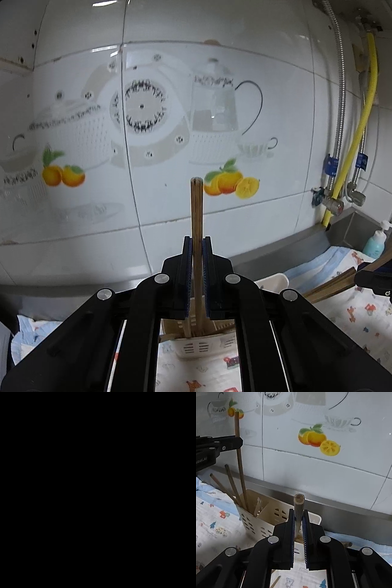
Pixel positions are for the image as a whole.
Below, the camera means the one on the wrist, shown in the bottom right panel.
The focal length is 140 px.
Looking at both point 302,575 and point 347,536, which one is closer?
point 302,575

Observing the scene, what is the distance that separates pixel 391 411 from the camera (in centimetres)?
18.7

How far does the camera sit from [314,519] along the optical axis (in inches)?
11.23

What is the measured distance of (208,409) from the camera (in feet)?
1.088

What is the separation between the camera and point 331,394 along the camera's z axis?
8.56 inches

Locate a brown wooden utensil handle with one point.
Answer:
(298, 503)

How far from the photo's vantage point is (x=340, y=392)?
0.208 m

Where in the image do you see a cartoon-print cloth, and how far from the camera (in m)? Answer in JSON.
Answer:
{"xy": [197, 528], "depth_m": 0.366}

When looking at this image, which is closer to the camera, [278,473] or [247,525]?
[247,525]

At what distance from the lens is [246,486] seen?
41.9cm

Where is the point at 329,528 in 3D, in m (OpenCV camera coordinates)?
(0.109, 0.120, 0.399)

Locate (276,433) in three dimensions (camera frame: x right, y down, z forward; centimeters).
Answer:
(-4.4, -13.9, 31.2)

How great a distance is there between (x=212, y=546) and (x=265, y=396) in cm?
43.2

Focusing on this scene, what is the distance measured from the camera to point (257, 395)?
0.870ft

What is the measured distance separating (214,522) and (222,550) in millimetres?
113

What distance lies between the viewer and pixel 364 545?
1.207 ft

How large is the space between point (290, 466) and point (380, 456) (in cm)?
22.4

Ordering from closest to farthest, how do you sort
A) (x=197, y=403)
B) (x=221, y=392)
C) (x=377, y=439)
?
1. (x=377, y=439)
2. (x=221, y=392)
3. (x=197, y=403)

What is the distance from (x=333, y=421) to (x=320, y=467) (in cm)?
11.8
